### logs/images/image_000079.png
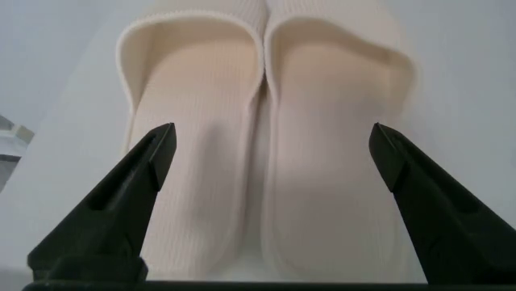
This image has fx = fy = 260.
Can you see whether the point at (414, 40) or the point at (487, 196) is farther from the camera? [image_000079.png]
the point at (414, 40)

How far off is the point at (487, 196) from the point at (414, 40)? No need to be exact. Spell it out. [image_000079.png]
one hundred thirty-five millimetres

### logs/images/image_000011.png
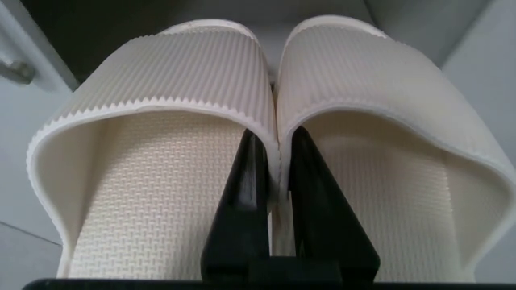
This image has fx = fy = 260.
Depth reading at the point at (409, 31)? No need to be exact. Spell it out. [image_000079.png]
two hundred nineteen millimetres

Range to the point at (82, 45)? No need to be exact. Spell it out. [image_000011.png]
three hundred fifty-nine millimetres

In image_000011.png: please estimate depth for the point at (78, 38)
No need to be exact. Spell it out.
three hundred fifty-four millimetres

